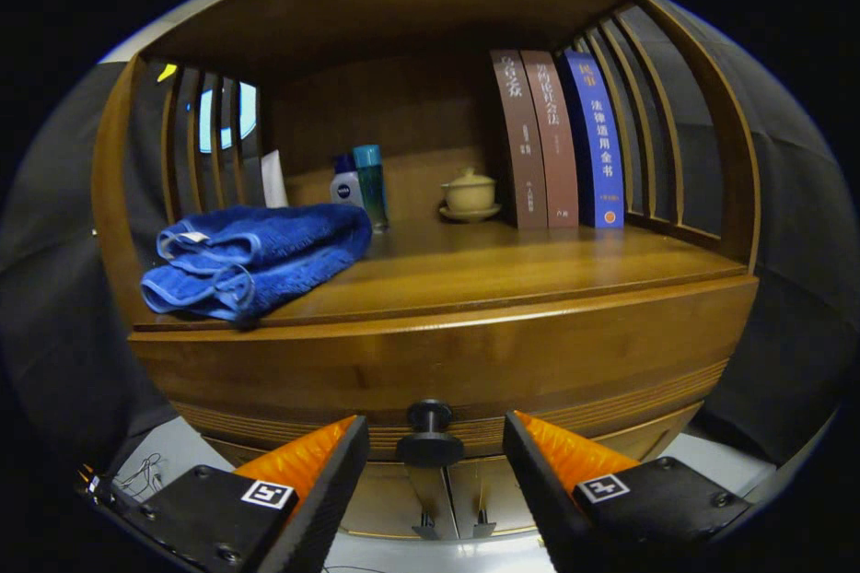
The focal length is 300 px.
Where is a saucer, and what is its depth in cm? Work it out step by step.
Position in the image: (470, 215)
Opposite edges: (441, 213), (496, 212)
Apparent size = √((496 - 441)² + (213 - 212)²) = 55 px
Physical size ≈ 7.4 cm
Distance = focal length · physical size / apparent size = 300 · 7.4 / 55 = 40.4 cm
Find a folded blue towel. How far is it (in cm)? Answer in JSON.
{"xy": [256, 260], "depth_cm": 17.6}
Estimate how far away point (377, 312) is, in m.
0.16
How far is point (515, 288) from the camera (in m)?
0.16
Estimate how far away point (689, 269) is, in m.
0.16
